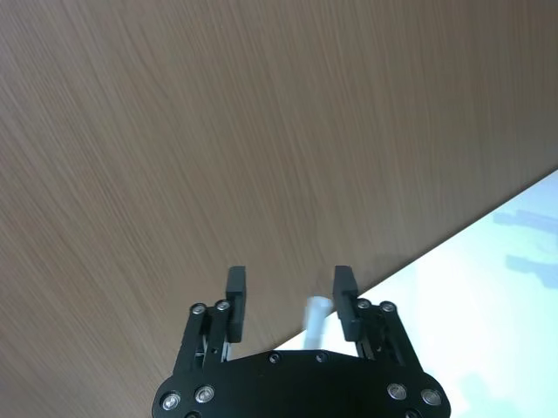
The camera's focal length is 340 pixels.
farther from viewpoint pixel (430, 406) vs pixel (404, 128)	pixel (404, 128)
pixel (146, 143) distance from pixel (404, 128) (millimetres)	298
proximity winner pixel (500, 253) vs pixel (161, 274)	pixel (161, 274)
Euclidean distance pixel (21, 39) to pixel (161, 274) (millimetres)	220
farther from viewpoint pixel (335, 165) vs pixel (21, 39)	pixel (335, 165)
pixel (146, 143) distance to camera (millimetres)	301
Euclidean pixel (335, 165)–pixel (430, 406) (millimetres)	307
